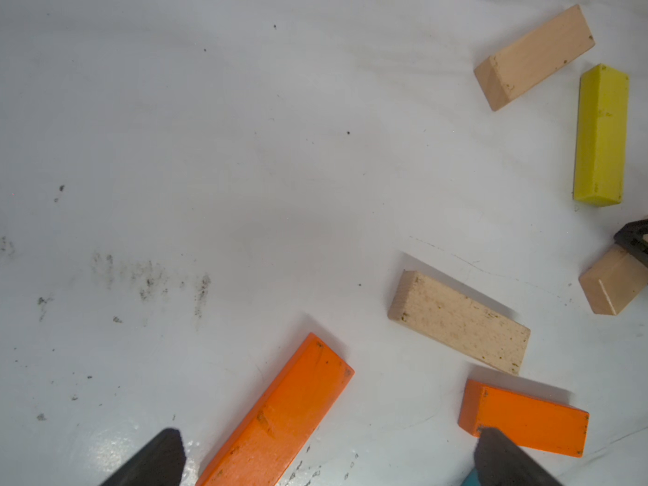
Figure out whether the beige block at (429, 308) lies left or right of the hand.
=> right
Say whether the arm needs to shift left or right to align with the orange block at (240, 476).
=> left
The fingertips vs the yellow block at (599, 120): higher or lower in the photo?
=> lower
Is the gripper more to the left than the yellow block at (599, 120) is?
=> yes
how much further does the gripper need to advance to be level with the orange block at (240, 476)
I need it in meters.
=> 0.028
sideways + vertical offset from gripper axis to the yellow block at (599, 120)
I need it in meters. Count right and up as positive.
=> [0.185, 0.077]
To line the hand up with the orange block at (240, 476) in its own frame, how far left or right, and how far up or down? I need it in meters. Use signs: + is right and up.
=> [-0.043, -0.059]
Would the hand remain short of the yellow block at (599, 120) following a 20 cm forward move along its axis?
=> no
